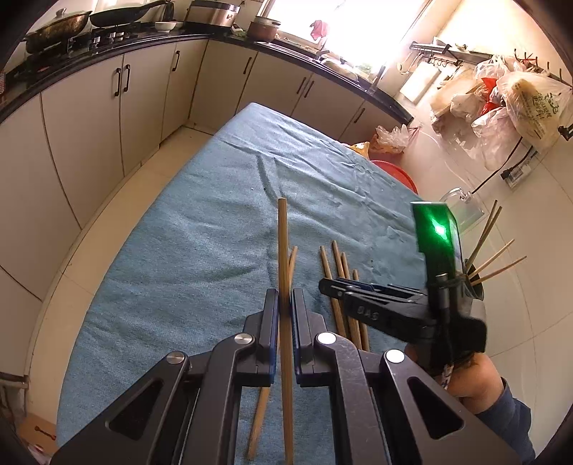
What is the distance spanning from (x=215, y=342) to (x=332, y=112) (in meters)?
1.45

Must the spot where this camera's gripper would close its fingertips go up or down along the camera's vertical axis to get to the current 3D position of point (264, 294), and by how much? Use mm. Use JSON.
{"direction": "down", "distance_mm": 22}

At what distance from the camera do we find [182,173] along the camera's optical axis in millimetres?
259

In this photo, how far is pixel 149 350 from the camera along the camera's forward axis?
142mm

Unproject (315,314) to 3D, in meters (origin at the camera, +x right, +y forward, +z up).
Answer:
(0.015, 0.100, -0.036)

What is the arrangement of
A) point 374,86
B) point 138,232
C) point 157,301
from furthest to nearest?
point 374,86, point 138,232, point 157,301

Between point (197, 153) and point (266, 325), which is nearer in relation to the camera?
point (266, 325)

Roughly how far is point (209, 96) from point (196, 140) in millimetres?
339

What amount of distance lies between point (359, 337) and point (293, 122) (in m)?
0.48

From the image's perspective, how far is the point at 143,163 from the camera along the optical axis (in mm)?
1087

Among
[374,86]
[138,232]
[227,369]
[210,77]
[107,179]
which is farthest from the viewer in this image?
[374,86]

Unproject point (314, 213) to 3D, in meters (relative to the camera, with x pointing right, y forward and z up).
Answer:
(0.043, 0.322, 0.037)

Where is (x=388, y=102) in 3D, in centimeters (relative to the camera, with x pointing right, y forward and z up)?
(75.9, 126.1, 99.7)

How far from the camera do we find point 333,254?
0.29 meters

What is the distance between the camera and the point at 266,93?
119.9 centimetres

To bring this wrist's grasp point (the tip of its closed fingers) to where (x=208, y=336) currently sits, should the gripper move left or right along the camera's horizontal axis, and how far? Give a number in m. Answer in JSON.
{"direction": "left", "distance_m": 0.067}

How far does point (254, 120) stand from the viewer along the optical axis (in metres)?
0.41

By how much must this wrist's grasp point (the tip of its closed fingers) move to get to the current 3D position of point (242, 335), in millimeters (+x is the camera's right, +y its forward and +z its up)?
(-16, -51, -4)

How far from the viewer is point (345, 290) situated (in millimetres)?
208

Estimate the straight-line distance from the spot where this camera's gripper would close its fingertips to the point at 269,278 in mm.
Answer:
105

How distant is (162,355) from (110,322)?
0.06 m

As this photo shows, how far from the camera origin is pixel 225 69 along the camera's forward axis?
1076mm

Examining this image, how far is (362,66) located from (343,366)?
203.9 centimetres

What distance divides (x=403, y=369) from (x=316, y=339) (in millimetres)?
36

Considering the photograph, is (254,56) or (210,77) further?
(210,77)

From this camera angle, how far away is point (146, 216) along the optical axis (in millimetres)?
205

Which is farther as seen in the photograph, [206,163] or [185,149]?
[185,149]
